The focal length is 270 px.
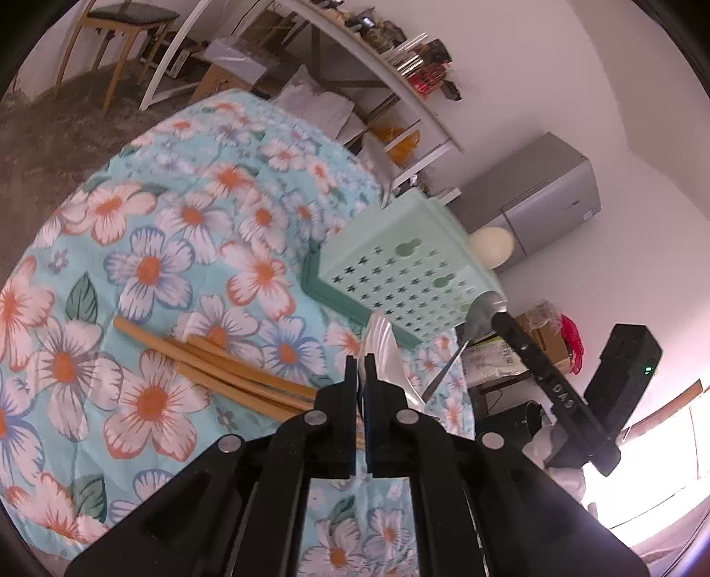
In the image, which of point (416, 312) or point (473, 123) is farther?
point (473, 123)

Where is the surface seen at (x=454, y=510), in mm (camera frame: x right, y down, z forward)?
(21, 45, 42)

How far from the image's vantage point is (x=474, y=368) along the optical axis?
148.5 cm

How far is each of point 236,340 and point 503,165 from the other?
244.0cm

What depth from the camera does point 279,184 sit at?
0.270 meters

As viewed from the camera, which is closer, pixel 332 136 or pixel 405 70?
pixel 405 70

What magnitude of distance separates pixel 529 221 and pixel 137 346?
2252 mm

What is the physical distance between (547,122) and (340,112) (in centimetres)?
186.5

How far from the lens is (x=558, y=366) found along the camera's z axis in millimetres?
1300

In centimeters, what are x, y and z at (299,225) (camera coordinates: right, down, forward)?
(-5.8, -7.6, 27.2)

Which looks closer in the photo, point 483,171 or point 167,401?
point 167,401

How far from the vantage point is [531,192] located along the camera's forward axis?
1564mm

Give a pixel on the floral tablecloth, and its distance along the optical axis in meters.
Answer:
(178, 231), 0.159 meters

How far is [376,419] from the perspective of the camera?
0.082 m

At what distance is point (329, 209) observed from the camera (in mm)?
334

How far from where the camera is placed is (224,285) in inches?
7.08

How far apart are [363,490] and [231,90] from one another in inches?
23.03

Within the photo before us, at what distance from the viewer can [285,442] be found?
0.066m
